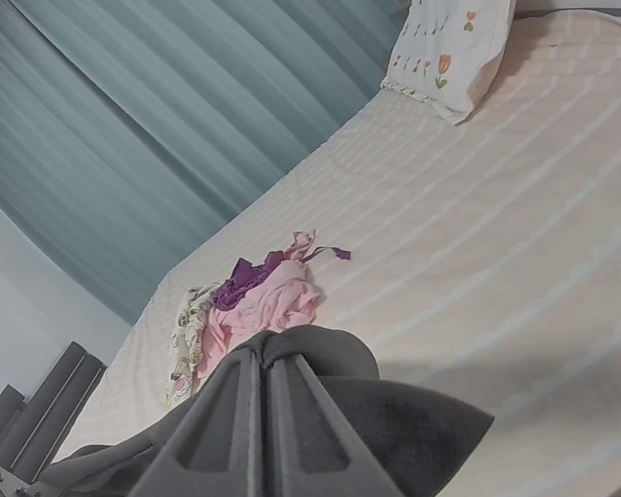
How far off is the spot at 134,236 from whoever took this picture? [meters] A rough figure will do. Digits only.
Answer:
2.1
How far off is the spot at 527,158 from whoever took this picture? [meters] A rough figure will do. Digits only.
Answer:
0.4
How far off is the spot at 136,15 from whoever took this picture? [meters] A rough figure will do. Digits only.
Answer:
1.2
How far off is the spot at 56,51 from whoever took this picture? [meters] A rough figure will do. Digits only.
Answer:
1.3
